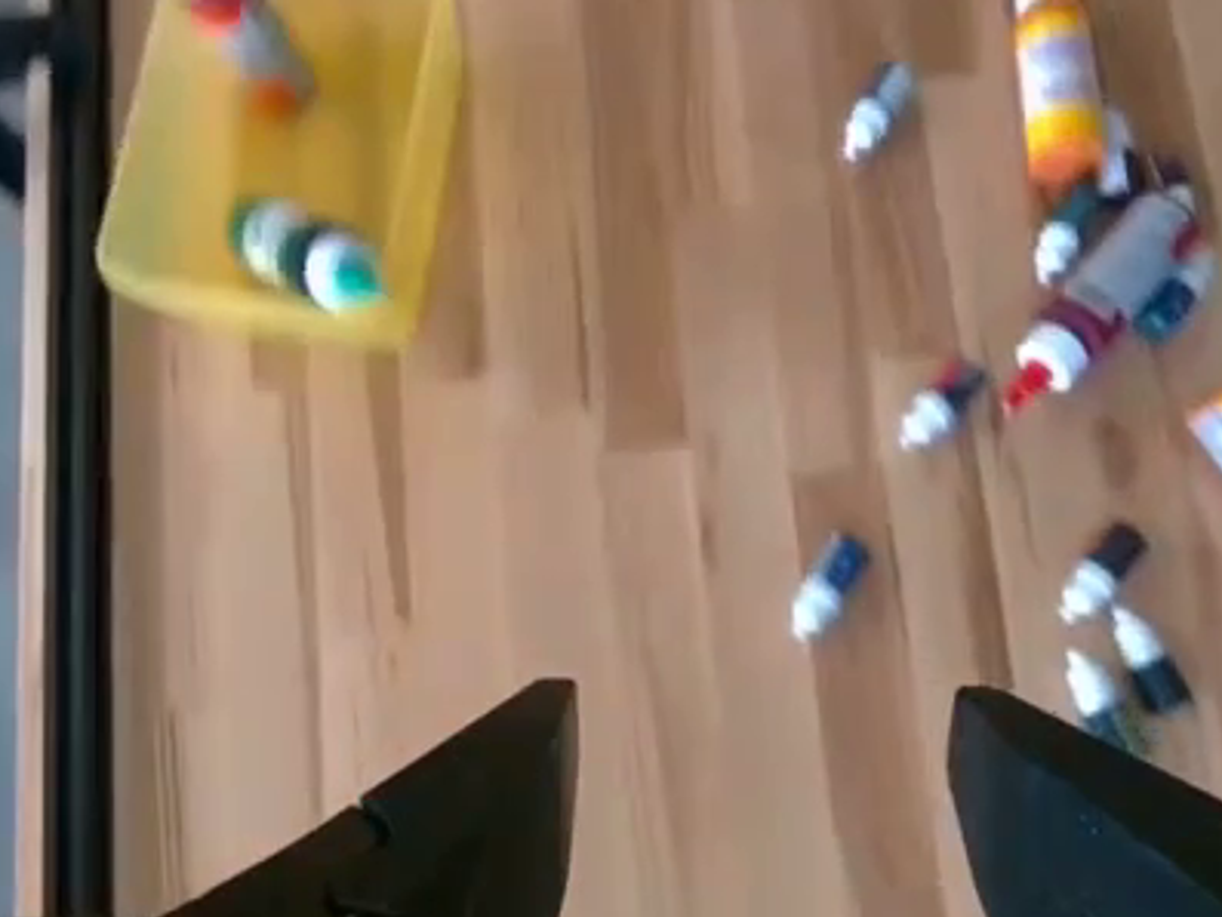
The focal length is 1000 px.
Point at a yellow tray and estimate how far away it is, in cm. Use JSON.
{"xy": [352, 158], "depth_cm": 50.0}
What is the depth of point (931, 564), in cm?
45.6
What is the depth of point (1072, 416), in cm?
46.7
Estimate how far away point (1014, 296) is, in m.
0.478
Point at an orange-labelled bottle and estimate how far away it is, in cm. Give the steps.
Position in the image: (1041, 78)
Edge pixels: (1024, 98), (1100, 90)
Size in the image = √((1100 − 1024)² + (98 − 90)²) = 76 px
Real size ≈ 3.4 cm
Distance = focal length × real size / size in the image = 1000 × 3.4 / 76 = 44.7 cm
